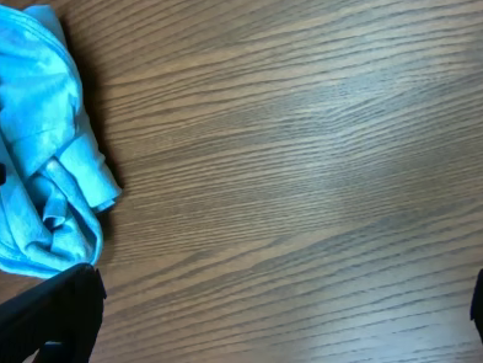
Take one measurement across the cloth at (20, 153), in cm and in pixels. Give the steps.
Physical size ≈ 21.5 cm
Edges: (4, 6), (34, 276)
Size in pixels = sqrt((34 - 4)^2 + (276 - 6)^2) = 272 px
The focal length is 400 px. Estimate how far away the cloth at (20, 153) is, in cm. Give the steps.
Distance from the camera = focal length * physical size / size in pixels = 400 * 21.5 / 272 = 31.6 cm
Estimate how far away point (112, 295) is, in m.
0.36
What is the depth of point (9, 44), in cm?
30.7
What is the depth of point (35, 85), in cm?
31.3
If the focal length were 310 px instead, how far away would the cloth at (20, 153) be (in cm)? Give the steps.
Distance from the camera = focal length * physical size / size in pixels = 310 * 21.5 / 272 = 24.5 cm
